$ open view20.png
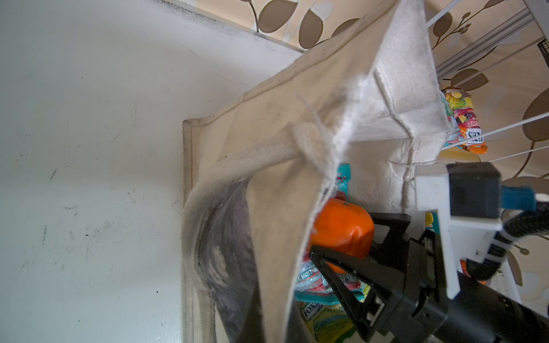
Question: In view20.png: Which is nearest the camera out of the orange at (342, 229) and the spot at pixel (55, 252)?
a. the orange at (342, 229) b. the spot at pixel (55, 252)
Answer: a

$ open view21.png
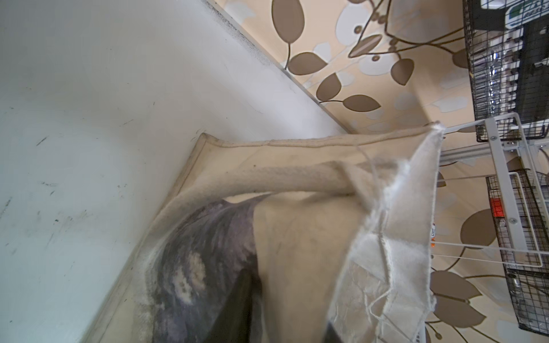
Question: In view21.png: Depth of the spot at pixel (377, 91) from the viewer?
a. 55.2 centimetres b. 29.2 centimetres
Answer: a

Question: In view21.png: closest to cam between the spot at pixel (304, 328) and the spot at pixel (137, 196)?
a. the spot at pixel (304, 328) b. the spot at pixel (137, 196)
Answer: a

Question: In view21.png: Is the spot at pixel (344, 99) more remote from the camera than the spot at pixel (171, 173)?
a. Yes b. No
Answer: a

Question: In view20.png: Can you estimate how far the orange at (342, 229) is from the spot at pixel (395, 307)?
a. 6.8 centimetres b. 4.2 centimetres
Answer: a

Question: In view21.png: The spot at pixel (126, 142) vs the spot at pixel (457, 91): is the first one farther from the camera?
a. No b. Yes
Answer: a

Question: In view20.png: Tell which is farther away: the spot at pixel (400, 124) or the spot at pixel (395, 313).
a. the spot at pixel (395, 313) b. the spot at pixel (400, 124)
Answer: b

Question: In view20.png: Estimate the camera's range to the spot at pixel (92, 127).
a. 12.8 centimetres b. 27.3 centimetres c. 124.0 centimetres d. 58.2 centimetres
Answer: b

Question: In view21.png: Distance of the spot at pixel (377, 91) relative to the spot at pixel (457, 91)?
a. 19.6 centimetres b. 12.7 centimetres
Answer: a

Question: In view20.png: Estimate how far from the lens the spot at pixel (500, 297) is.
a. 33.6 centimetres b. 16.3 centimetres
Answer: b

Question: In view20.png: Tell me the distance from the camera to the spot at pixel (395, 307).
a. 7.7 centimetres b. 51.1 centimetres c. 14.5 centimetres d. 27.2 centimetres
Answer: c

